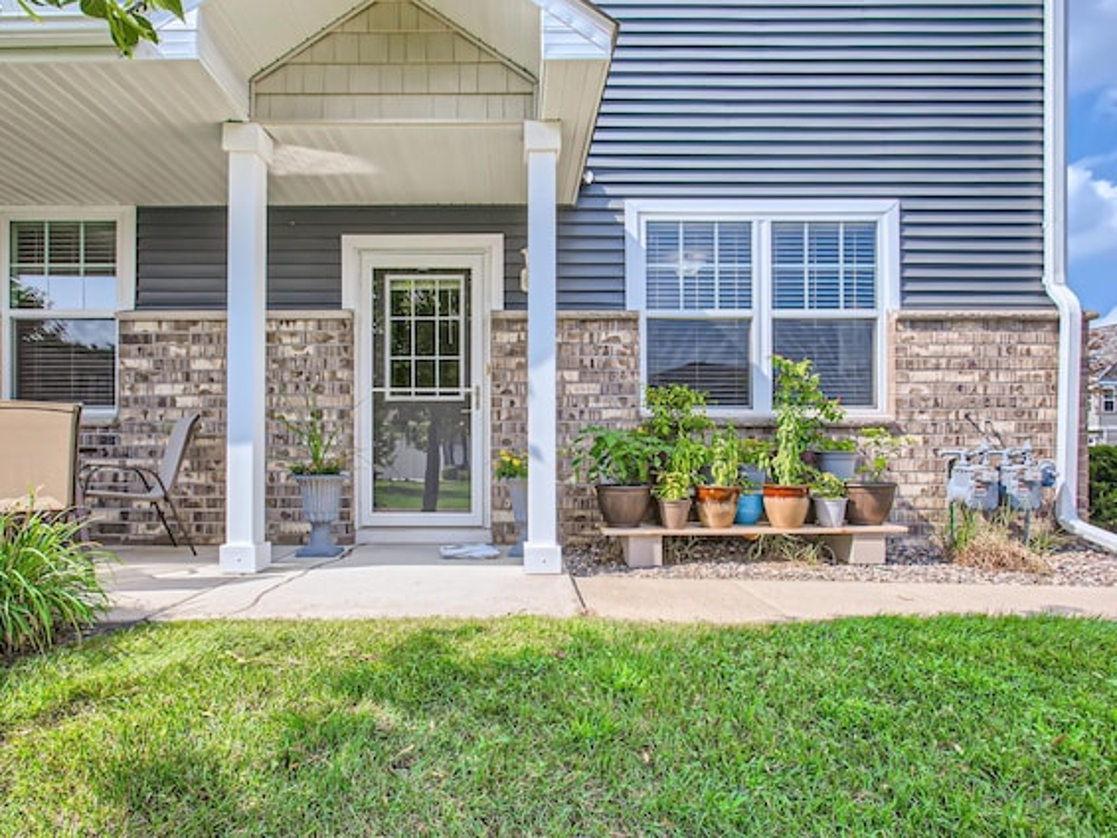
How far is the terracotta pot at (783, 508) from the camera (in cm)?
434.4
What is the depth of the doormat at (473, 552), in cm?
459.4
